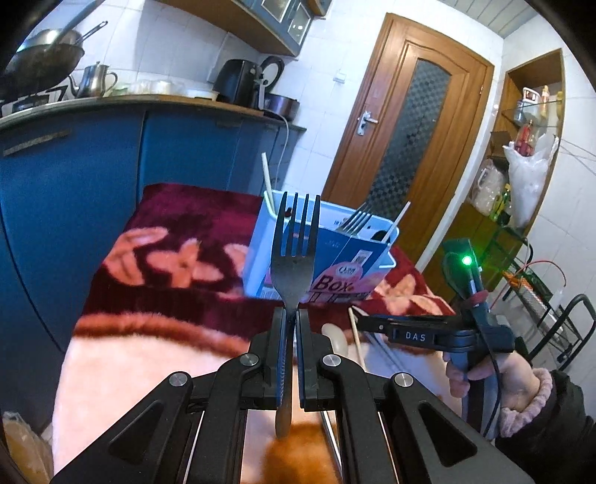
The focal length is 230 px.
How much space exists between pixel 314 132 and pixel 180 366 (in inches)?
62.75

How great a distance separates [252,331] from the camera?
219 mm

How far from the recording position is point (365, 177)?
1437 mm

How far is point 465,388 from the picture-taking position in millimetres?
149

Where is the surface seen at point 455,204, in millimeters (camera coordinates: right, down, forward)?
(1127, -346, 1279)

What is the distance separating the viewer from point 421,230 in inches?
57.63

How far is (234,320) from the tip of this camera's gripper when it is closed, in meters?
0.115

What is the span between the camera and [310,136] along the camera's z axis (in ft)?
4.753

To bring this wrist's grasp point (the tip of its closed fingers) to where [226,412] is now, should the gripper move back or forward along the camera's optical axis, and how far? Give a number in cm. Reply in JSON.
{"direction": "back", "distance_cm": 7.8}

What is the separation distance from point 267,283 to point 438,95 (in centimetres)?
166.1

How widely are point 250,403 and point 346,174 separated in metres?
1.568

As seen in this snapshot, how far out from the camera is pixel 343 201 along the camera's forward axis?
1.555m

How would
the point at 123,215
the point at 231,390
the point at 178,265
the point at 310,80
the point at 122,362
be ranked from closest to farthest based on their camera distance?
the point at 231,390, the point at 122,362, the point at 178,265, the point at 123,215, the point at 310,80

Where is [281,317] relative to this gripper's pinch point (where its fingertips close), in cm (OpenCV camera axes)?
(-0.5, -0.4, -1.9)

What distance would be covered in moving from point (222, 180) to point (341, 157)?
0.900m

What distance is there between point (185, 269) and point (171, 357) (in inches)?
5.21

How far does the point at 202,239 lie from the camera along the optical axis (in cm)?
32.4

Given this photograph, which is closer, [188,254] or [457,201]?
[188,254]

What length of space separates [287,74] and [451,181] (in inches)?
53.88

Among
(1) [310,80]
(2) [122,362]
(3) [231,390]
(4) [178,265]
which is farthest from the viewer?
(1) [310,80]

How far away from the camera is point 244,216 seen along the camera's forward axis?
1.398 feet

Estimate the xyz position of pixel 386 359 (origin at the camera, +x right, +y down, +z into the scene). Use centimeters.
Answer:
(10.8, 12.2, 23.3)

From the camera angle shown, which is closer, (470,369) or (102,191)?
(470,369)

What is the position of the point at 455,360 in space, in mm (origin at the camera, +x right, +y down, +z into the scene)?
(147, 96, 153)

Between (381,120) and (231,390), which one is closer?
(231,390)

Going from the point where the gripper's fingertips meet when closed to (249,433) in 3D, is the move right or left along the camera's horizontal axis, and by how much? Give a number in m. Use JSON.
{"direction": "left", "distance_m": 0.033}

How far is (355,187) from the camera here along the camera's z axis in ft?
4.877
